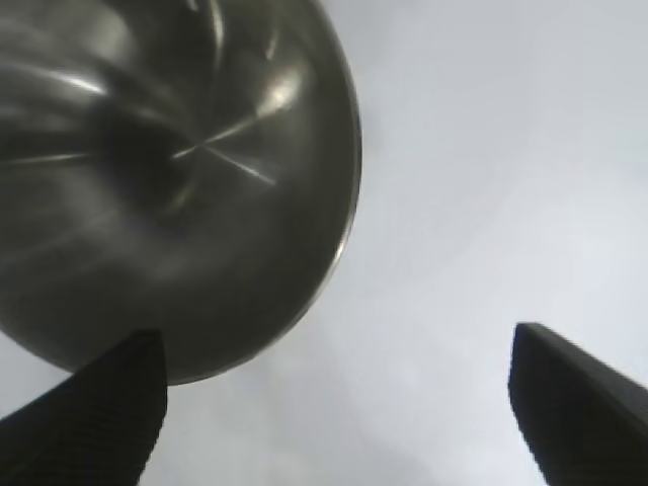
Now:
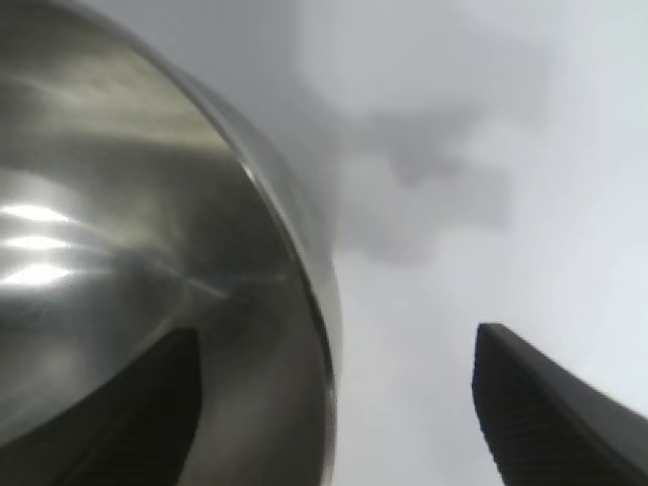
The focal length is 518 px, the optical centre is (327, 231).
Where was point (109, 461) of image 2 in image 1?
on the gripper
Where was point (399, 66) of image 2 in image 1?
out of view
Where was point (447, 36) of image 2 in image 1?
out of view
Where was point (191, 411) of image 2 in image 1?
on the gripper
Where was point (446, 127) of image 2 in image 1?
out of view
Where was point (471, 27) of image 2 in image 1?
out of view
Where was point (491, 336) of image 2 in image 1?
on the gripper
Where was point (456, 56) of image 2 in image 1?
out of view
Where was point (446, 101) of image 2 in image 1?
out of view
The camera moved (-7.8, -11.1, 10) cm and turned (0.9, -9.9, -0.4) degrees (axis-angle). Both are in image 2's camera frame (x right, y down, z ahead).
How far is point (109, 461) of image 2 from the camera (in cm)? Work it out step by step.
Same point in image 1: it moves with the camera, so can't triangulate
Estimated depth: about 7.6 cm
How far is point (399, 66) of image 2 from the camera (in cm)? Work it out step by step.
Same point in image 1: out of view, so can't triangulate
Estimated depth: about 19.5 cm
